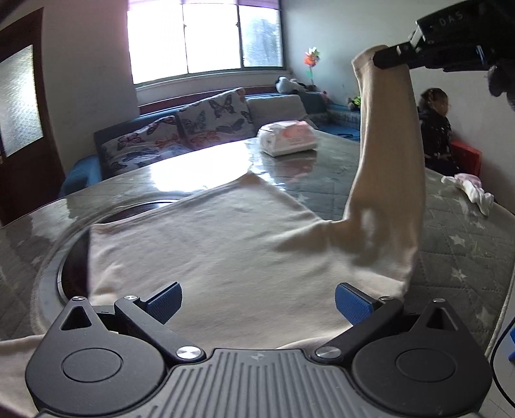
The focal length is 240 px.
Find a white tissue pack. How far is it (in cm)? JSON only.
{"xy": [286, 139], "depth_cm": 49.9}
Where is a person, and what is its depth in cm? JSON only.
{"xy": [435, 128], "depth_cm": 112.0}
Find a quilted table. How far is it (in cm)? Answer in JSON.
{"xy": [457, 244], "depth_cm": 22.5}
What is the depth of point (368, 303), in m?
0.101
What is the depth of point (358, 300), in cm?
11.1
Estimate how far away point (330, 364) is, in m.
0.056
